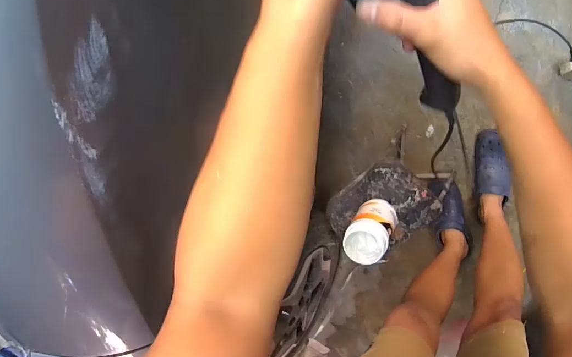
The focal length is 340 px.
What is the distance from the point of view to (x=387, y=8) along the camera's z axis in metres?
0.22

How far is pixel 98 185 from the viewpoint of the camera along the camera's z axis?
0.887 feet

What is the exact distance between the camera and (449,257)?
2.662 feet

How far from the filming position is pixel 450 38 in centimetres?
22.5

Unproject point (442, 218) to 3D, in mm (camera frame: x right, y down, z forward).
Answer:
(458, 119, 914)

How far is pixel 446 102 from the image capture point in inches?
13.99

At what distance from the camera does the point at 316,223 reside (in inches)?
38.48

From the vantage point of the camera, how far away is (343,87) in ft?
3.31

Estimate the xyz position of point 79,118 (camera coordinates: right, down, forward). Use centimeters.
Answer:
(-16.6, -4.8, 23.4)

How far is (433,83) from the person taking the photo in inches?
13.63

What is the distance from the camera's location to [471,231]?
0.97 m

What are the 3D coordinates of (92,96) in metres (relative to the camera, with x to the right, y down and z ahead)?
(-0.158, -0.067, 0.242)

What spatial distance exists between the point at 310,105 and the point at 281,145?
3.4 centimetres
